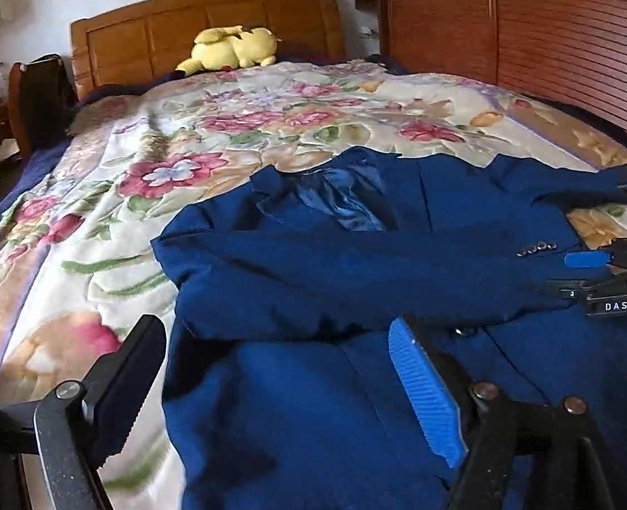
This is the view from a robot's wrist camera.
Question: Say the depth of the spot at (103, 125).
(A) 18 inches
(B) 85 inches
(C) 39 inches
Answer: (C) 39 inches

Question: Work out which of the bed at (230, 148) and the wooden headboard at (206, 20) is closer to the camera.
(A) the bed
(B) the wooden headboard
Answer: (A) the bed

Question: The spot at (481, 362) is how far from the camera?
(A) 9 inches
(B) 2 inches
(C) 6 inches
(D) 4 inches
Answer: (A) 9 inches

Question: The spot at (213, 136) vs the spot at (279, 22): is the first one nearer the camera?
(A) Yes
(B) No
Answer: (A) Yes

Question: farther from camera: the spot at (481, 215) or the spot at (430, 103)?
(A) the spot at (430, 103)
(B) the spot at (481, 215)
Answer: (A) the spot at (430, 103)

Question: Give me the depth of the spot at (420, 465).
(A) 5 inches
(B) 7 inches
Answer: (B) 7 inches

